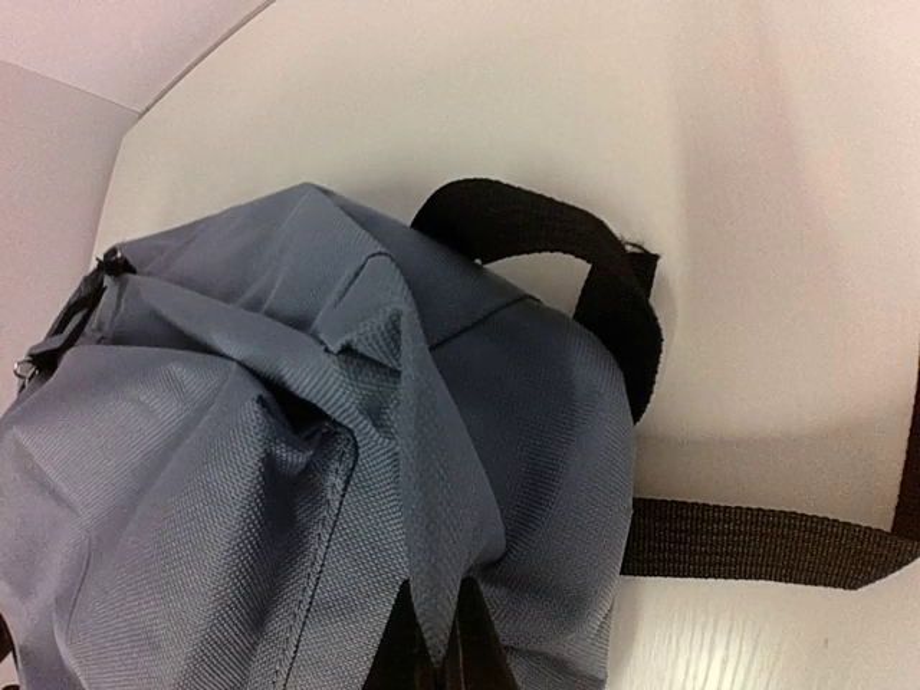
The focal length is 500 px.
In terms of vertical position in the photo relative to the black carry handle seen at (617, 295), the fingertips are further down.
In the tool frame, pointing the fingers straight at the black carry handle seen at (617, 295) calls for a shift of 1.9 in to the right and 1.5 in up.
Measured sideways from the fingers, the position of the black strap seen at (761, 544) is 3.3 in to the right.
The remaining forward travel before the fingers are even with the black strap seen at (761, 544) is 0.5 in.
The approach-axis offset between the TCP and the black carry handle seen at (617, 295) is 2.9 in.
